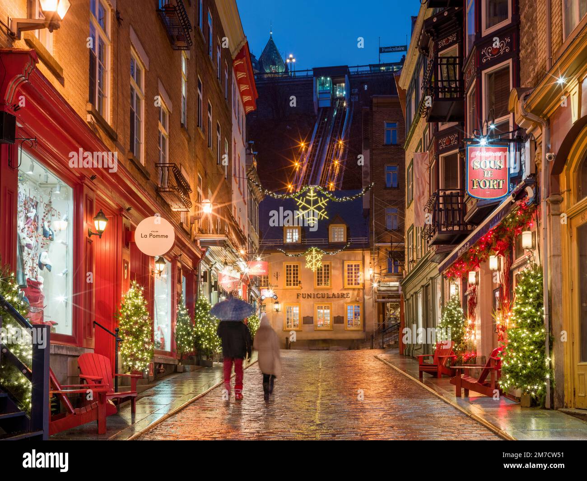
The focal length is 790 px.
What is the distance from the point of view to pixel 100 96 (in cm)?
1438

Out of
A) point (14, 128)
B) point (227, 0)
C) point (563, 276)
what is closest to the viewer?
point (14, 128)

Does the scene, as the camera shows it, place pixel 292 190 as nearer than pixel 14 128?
No

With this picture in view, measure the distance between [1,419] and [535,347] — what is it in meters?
8.31

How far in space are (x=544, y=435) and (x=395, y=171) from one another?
4353cm

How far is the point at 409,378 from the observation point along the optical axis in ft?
63.9

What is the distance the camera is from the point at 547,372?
12.3m

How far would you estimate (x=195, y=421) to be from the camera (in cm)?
1073

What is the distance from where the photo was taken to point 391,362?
27719 millimetres

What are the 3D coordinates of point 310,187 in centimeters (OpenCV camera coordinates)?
(87, -265, 3988)

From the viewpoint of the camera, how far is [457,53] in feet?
76.3

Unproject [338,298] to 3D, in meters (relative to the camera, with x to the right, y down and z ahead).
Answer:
(3.12, 4.01, 55.12)

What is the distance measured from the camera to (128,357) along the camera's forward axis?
49.5ft

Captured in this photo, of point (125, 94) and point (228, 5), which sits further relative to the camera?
point (228, 5)

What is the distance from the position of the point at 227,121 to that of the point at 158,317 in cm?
1530

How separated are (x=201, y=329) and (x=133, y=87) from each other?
9.06m

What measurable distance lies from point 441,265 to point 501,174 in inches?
281

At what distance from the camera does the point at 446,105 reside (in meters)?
21.8

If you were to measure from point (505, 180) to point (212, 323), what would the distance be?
1226 cm

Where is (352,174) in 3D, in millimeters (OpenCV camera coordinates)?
(5585, -6244, 74750)

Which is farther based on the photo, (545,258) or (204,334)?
(204,334)

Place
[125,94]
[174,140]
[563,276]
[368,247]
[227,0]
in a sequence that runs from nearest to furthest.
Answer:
[563,276], [125,94], [174,140], [227,0], [368,247]

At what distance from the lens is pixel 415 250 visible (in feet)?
114
